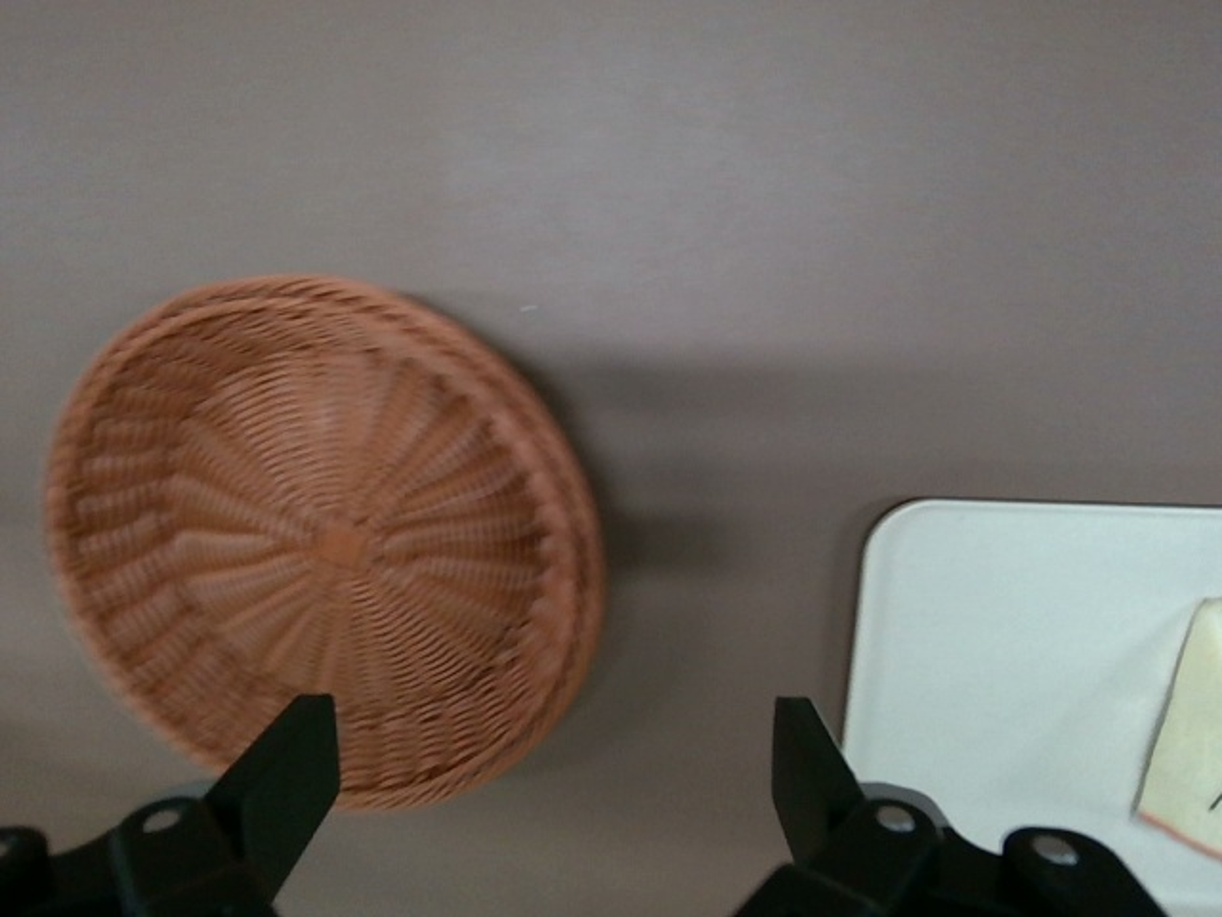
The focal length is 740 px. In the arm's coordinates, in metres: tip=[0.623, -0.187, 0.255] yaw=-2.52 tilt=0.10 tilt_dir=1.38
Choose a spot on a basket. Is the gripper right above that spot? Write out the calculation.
Basket: pixel (314, 535)
Going straight down, the gripper lands at: (623, 457)
Gap right in the image ≈ -0.175 m
Gap up in the image ≈ -0.043 m
Image right, in the arm's axes = (cos(yaw), sin(yaw)) = (cos(-2.52), sin(-2.52)) = (-0.813, -0.582)
Image up, in the arm's axes = (-sin(yaw), cos(yaw)) = (0.582, -0.813)
Move = gap right · image right + gap up · image up = -0.175 · (-0.813, -0.582) + (-0.043) · (0.582, -0.813) = (0.117, 0.137) m
Goal = tip + move = (0.623, -0.187) + (0.117, 0.137) = (0.740, -0.050) m
Length of the move = √(0.117² + 0.137²) = 0.180 m
Lined up (within 0.02 m)? 0.180 ≥ 0.02, so no
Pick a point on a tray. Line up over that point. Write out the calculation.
Tray: pixel (993, 648)
Going straight down, the gripper lands at: (623, 457)
Gap right in the image ≈ 0.212 m
Gap up in the image ≈ -0.111 m
Image right, in the arm's axes = (cos(yaw), sin(yaw)) = (cos(-2.52), sin(-2.52)) = (-0.813, -0.582)
Image up, in the arm's axes = (-sin(yaw), cos(yaw)) = (0.582, -0.813)
Move = gap right · image right + gap up · image up = 0.212 · (-0.813, -0.582) + (-0.111) · (0.582, -0.813) = (-0.237, -0.033) m
Goal = tip + move = (0.623, -0.187) + (-0.237, -0.033) = (0.386, -0.220) m
Length of the move = √((-0.237)² + (-0.033)²) = 0.239 m
Lined up before moving (within 0.02 m)? 0.239 ≥ 0.02, so no
